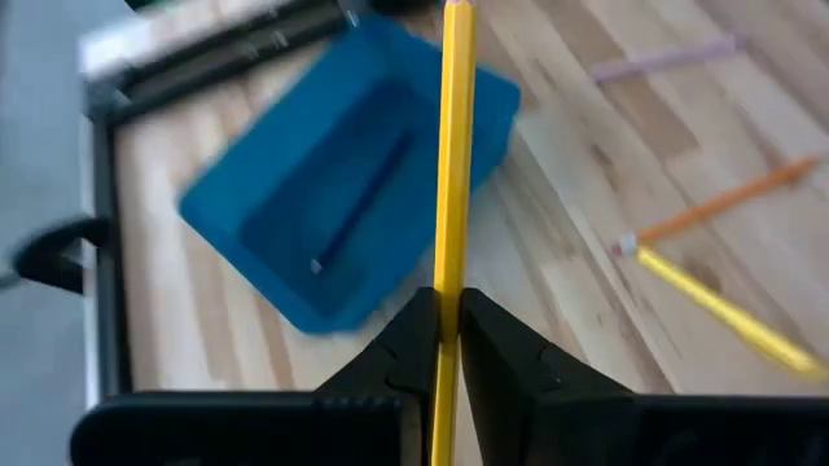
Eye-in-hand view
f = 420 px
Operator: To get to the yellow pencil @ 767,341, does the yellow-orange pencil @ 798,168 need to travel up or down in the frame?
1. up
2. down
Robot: 2. down
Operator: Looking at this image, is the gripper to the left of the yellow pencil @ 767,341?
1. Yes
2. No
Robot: 1. Yes
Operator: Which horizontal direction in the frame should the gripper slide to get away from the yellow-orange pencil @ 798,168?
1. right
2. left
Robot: 2. left
